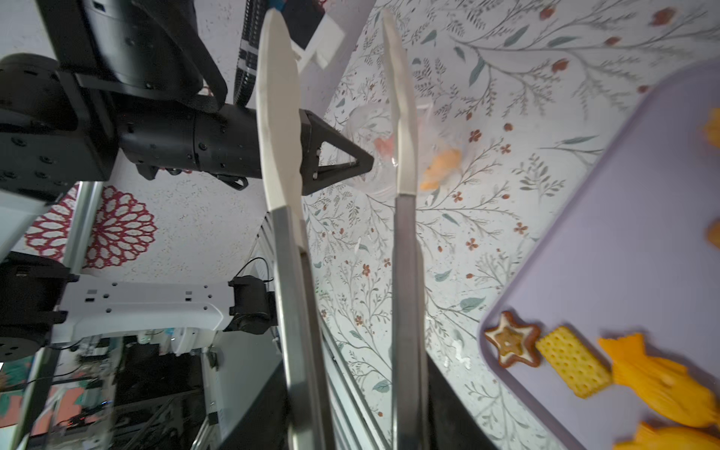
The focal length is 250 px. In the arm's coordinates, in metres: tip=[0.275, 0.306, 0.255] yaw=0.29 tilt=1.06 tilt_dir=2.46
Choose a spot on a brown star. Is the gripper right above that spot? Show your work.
Brown star: at (512, 344)
Where the gripper would land: (521, 337)
Offset right in the picture ≈ -0.008 m
Offset up in the picture ≈ -0.007 m
Picture right, in the arm's axes = (cos(yaw), sin(yaw)) = (cos(0.29), sin(0.29)) = (0.958, 0.286)
Picture up, in the arm's axes = (-sin(yaw), cos(yaw)) = (-0.286, 0.958)
Move = offset right * picture right + offset up * picture up = -0.008 * (0.958, 0.286) + (-0.007) * (-0.286, 0.958) = (-0.006, -0.009) m
Target = tip + move = (0.275, 0.306) + (-0.006, -0.009) = (0.269, 0.297) m
Length of the move = sqrt((-0.006)^2 + (-0.009)^2) = 0.011 m
Lined up (within 0.02 m)? 0.011 < 0.02, so yes
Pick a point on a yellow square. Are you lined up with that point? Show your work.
Yellow square: at (572, 361)
Where the gripper would land: (521, 337)
Offset right in the picture ≈ 0.034 m
Offset up in the picture ≈ -0.018 m
Picture right, in the arm's axes = (cos(yaw), sin(yaw)) = (cos(0.29), sin(0.29)) = (0.958, 0.286)
Picture up, in the arm's axes = (-sin(yaw), cos(yaw)) = (-0.286, 0.958)
Move = offset right * picture right + offset up * picture up = 0.034 * (0.958, 0.286) + (-0.018) * (-0.286, 0.958) = (0.038, -0.008) m
Target = tip + move = (0.275, 0.306) + (0.038, -0.008) = (0.313, 0.298) m
Length of the move = sqrt(0.038^2 + (-0.008)^2) = 0.039 m
Lined up (within 0.02 m)? 0.039 >= 0.02, so no
